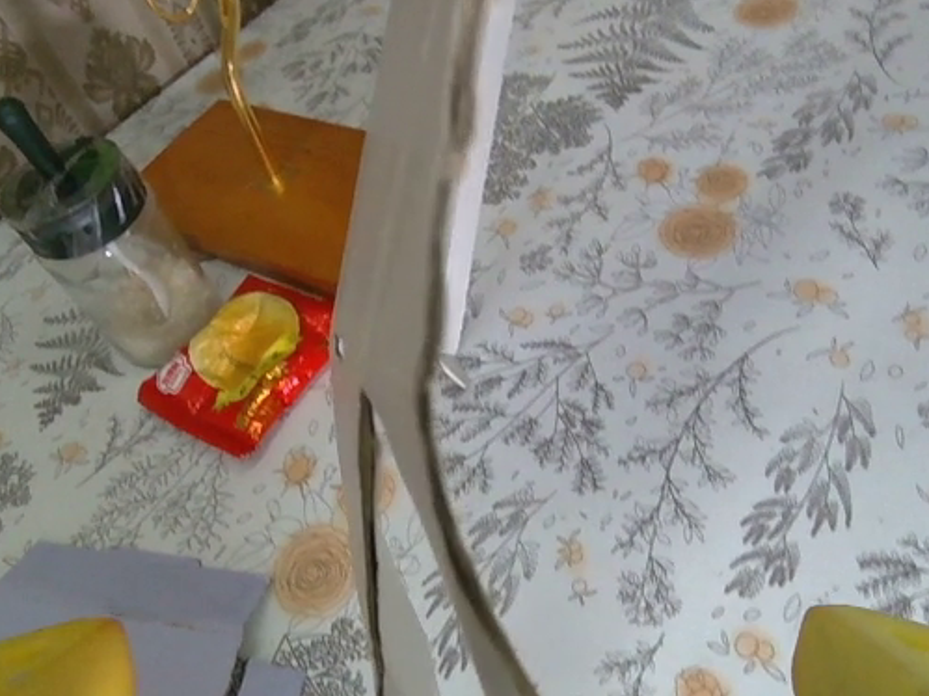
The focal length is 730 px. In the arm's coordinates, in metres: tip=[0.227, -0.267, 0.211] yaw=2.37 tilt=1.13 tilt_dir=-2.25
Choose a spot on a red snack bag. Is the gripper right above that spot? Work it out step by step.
Red snack bag: pixel (228, 388)
Spot straight below the gripper: below the picture
Gap right in the picture: about -0.151 m
Gap up in the picture: about 0.197 m
Picture right, in the arm's axes = (cos(yaw), sin(yaw)) = (cos(2.37), sin(2.37)) = (-0.717, 0.697)
Picture up, in the arm's axes = (-sin(yaw), cos(yaw)) = (-0.697, -0.717)
Move = gap right * picture right + gap up * picture up = -0.151 * (-0.717, 0.697) + 0.197 * (-0.697, -0.717) = (-0.029, -0.246) m
New position = tip + move = (0.227, -0.267) + (-0.029, -0.246) = (0.198, -0.513) m
Distance to move = sqrt((-0.029)^2 + (-0.246)^2) = 0.248 m
Lined up (within 0.02 m)? 0.248 >= 0.02, so no
